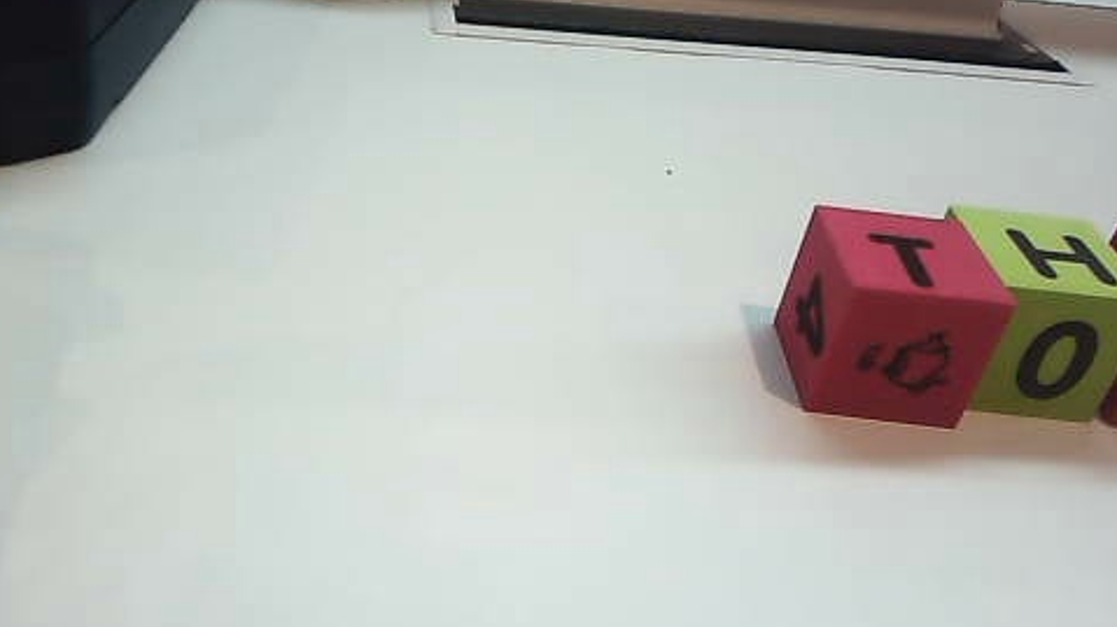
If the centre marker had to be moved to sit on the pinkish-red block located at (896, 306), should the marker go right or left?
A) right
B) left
A) right
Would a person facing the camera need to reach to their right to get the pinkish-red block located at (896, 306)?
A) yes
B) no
B) no
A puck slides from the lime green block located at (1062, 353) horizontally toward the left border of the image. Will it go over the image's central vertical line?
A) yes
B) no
A) yes
